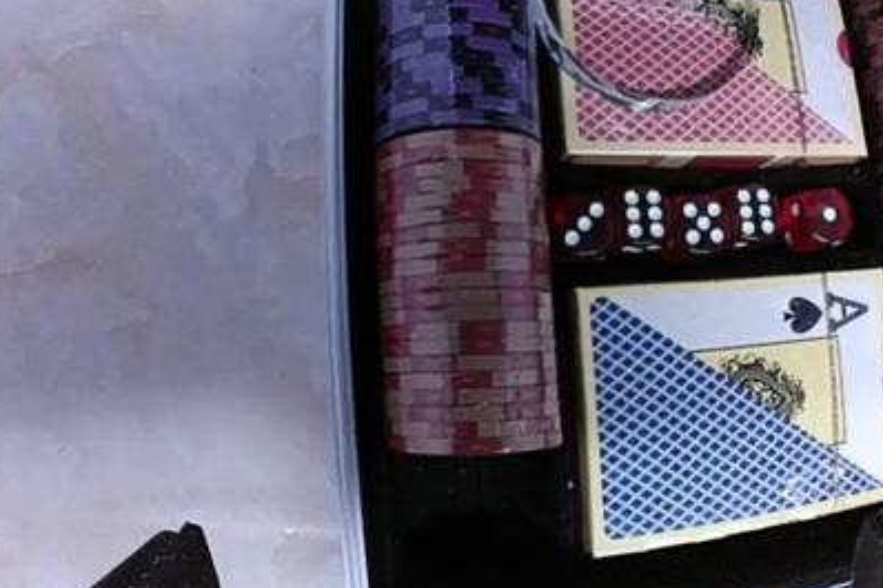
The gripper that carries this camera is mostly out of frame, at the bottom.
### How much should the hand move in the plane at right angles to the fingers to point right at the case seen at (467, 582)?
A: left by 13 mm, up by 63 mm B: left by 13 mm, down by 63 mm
B: left by 13 mm, down by 63 mm

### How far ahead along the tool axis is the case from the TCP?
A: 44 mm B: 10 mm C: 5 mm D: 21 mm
A: 44 mm

